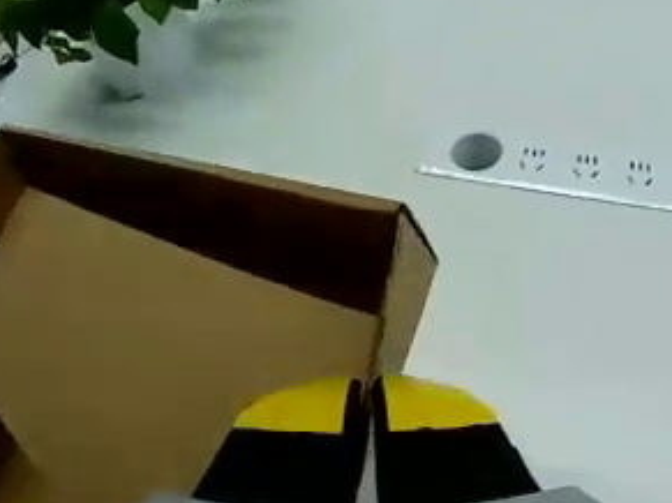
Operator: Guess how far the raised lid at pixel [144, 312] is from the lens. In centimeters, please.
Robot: about 19.6 centimeters
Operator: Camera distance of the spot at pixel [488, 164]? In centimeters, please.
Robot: about 35.1 centimeters
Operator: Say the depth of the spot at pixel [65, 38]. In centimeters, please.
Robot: about 48.8 centimeters
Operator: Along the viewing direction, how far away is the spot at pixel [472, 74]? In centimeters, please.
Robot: about 42.0 centimeters
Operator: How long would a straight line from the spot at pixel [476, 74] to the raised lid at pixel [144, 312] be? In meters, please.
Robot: about 0.361 meters
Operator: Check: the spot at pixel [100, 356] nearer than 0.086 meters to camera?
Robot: no
